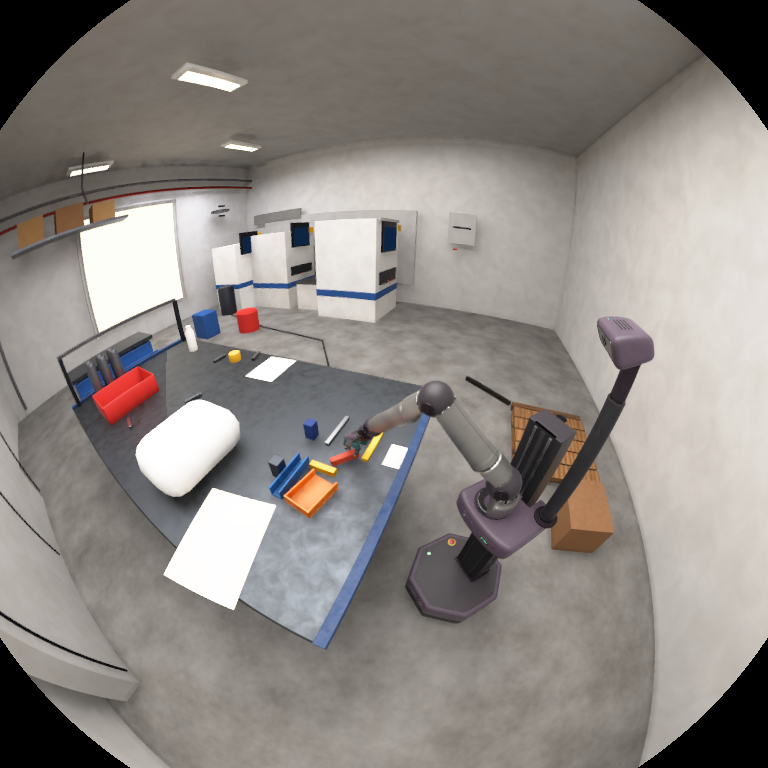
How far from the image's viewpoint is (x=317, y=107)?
292.4 centimetres

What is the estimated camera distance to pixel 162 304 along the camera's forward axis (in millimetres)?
2020

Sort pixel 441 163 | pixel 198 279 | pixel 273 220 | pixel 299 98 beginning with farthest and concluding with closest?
pixel 273 220
pixel 198 279
pixel 441 163
pixel 299 98

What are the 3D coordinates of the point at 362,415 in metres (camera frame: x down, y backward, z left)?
(0.167, -1.459, 0.114)

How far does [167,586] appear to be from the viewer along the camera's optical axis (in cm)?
109.5

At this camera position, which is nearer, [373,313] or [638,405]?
[638,405]

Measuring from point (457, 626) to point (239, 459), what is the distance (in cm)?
151.3

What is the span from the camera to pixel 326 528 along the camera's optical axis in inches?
34.85

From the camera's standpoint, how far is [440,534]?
66.97 inches

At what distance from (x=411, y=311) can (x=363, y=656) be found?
235.98 inches

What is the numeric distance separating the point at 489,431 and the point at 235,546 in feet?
8.092

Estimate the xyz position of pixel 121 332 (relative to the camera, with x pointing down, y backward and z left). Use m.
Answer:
(-1.177, -4.242, 5.999)

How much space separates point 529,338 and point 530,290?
4.468 feet

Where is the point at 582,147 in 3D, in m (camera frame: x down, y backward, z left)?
(-4.538, -2.920, -3.809)

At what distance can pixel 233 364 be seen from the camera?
75.91 inches

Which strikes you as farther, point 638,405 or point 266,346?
point 266,346

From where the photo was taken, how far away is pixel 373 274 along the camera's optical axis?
15.835ft

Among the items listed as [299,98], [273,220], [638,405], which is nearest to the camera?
[638,405]

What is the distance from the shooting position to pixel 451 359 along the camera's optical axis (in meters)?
4.019

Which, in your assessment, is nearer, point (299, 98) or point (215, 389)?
point (215, 389)

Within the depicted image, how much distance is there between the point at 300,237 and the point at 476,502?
662.5 cm

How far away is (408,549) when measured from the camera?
1.606m

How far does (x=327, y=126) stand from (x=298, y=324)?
4.328m
